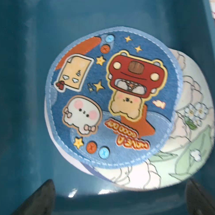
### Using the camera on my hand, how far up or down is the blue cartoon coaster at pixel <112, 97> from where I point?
up: 5 mm

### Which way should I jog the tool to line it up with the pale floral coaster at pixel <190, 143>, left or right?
right

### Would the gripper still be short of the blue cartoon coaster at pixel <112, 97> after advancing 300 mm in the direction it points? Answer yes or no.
no

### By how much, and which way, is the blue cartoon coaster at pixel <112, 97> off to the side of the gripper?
left: 10 mm

